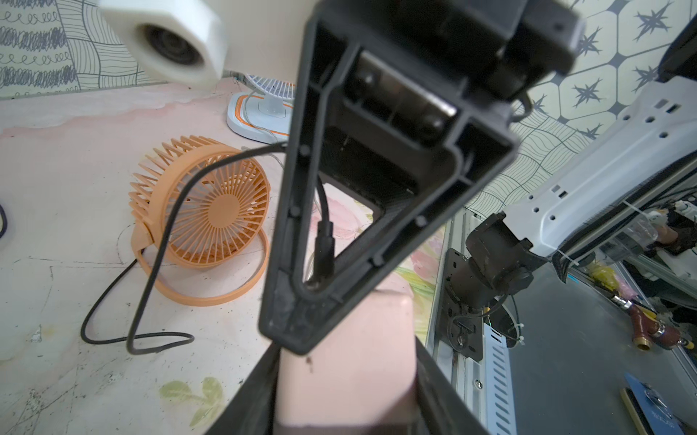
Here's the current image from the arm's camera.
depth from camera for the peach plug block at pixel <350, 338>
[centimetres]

7.1 centimetres

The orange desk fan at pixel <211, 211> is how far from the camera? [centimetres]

25.3 centimetres

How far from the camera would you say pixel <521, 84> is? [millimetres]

65 millimetres

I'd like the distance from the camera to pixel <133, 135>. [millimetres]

414 millimetres

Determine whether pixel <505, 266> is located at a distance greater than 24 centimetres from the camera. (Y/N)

Y

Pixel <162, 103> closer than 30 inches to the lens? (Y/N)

Y

